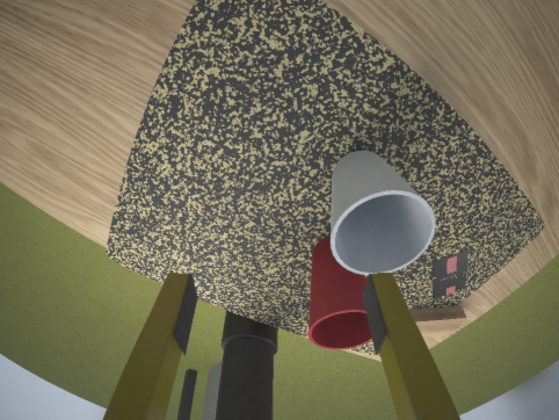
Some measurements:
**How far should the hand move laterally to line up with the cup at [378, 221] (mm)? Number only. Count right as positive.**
89

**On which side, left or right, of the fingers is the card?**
right

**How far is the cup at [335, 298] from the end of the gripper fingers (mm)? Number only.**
138

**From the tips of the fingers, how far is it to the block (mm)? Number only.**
378

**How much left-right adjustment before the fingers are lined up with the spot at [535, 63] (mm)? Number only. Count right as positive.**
249

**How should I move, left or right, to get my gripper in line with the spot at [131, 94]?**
left

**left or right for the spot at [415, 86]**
right

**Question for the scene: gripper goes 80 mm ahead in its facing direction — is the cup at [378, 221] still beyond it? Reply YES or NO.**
YES

